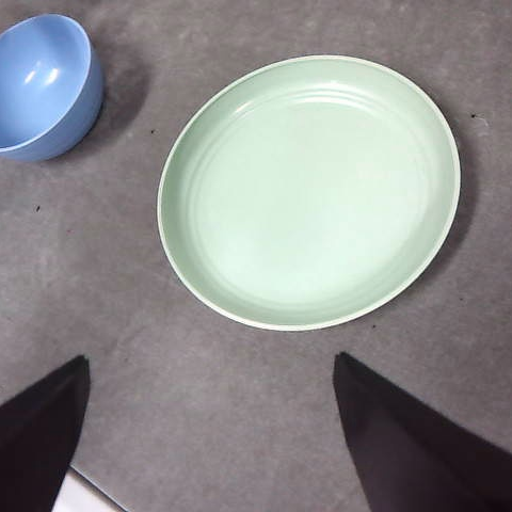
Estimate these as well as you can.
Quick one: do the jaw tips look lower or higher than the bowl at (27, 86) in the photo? lower
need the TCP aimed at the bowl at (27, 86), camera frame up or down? up
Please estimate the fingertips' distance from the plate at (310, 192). 24.3 cm
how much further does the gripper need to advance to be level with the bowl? 38.4 cm
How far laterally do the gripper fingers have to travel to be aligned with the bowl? left 17.5 cm
